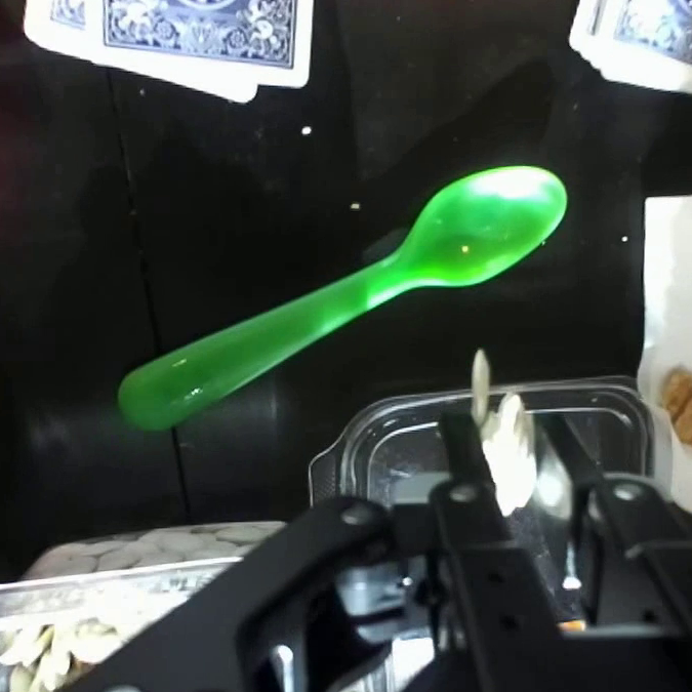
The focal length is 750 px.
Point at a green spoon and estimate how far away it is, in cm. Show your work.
Position in the image: (492, 216)
Edge pixels: (119, 406), (561, 185)
Apparent size = sqrt((561 - 119)**2 + (406 - 185)**2) = 494 px
Physical size ~ 15.9 cm
Distance from the camera = focal length * physical size / apparent size = 750 * 15.9 / 494 = 24.1 cm
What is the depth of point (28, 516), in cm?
25.8
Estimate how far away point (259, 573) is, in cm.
10.5
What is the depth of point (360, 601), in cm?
11.8
